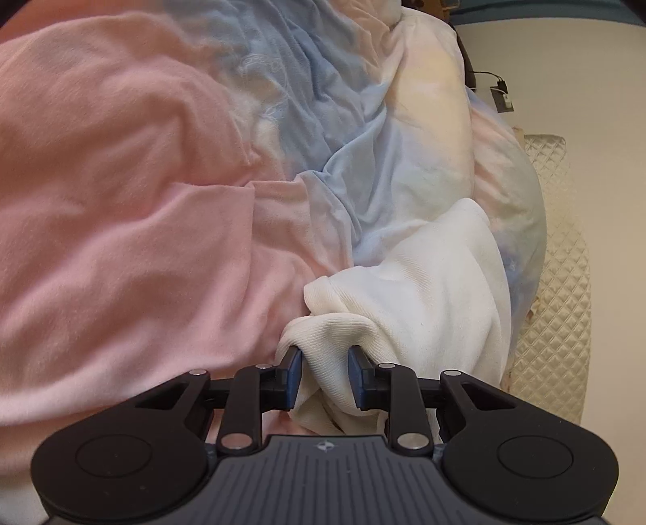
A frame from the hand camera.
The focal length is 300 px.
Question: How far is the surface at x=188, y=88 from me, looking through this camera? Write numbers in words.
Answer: six inches

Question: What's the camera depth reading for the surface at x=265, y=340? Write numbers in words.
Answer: seven inches

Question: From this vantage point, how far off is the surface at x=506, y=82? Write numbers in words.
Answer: forty-four inches

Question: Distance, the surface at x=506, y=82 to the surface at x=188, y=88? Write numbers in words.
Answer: sixty-seven inches

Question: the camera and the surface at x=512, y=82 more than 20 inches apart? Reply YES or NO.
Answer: YES

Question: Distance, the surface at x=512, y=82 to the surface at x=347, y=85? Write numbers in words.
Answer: fifty-seven inches

